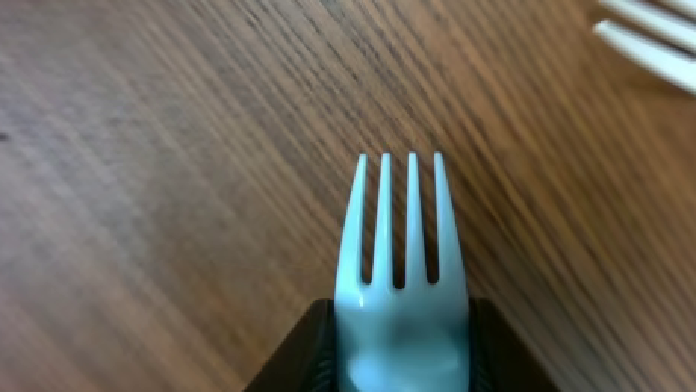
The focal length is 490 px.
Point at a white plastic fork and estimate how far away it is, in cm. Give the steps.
Position in the image: (401, 327)
Edge pixels: (336, 290), (464, 285)
Size in pixels = √((464 − 336)² + (290 − 285)²) = 128 px
Physical size ≈ 2.5 cm
Distance from the camera = focal length × physical size ÷ size in pixels = 490 × 2.5 ÷ 128 = 9.6 cm
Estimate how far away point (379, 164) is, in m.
0.107
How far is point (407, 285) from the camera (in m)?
0.095
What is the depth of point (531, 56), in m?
0.105
